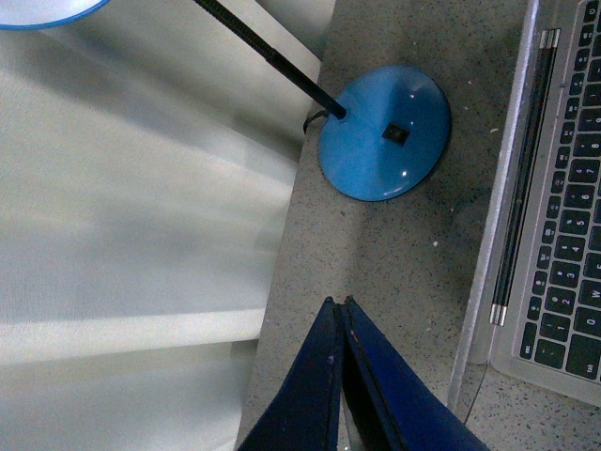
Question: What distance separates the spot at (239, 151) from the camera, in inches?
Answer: 14.9

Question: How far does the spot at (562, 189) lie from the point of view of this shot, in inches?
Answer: 10.7

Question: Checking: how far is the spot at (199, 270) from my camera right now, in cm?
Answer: 38.1

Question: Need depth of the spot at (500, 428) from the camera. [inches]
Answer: 10.9

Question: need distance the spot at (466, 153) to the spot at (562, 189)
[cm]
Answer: 8.2

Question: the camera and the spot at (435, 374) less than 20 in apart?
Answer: yes

